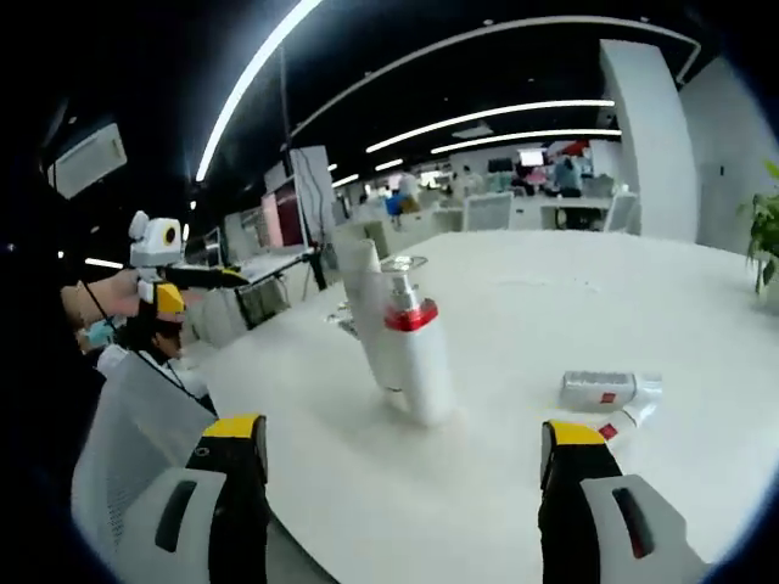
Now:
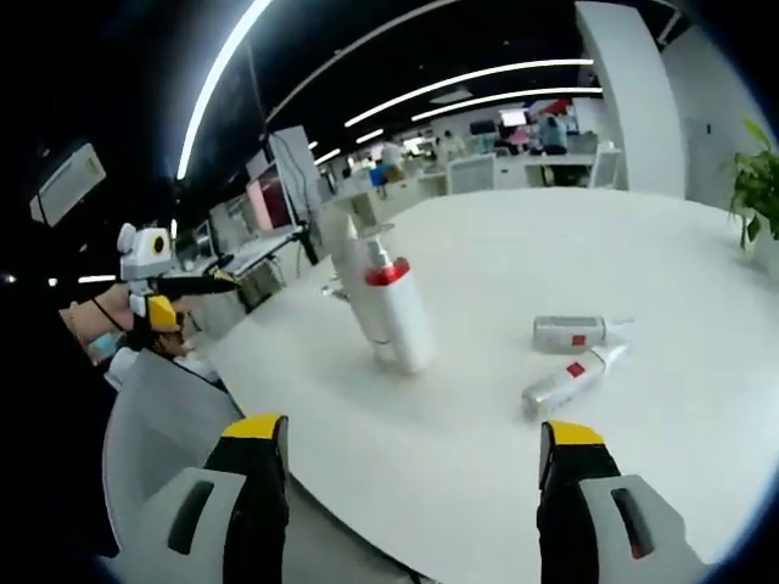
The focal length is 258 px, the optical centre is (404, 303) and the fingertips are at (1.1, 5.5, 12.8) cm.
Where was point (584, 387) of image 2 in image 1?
[613, 450]
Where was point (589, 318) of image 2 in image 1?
[620, 374]
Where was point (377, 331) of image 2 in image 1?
[391, 377]
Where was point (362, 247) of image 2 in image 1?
[383, 282]
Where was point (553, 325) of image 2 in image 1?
[584, 382]
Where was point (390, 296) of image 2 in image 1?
[412, 342]
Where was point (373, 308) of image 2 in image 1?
[388, 351]
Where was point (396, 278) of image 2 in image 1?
[421, 323]
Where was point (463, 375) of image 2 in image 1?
[483, 433]
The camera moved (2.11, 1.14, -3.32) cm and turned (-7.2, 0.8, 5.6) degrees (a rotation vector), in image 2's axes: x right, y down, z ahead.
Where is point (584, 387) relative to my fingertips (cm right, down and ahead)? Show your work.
Match in image 1: (613, 450)
Lens distortion: too large to triangulate
Depth ≈ 19.0 cm
Right of the camera ≈ 17.0 cm
Down from the camera ≈ 7.9 cm
From the fingertips = (right, down, depth) - fingertips = (17.0, 7.9, 19.0) - (1.1, 5.5, 12.8) = (15.9, 2.4, 6.2) cm
Would the fingertips close on that exact spot? no
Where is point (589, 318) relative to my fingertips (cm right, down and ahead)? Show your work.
Match in image 1: (620, 374)
Lens distortion: too large to triangulate
Depth ≈ 23.5 cm
Right of the camera ≈ 20.8 cm
Down from the camera ≈ 1.6 cm
From the fingertips = (right, down, depth) - fingertips = (20.8, 1.6, 23.5) - (1.1, 5.5, 12.8) = (19.7, -3.9, 10.7) cm
Would the fingertips close on that exact spot? no
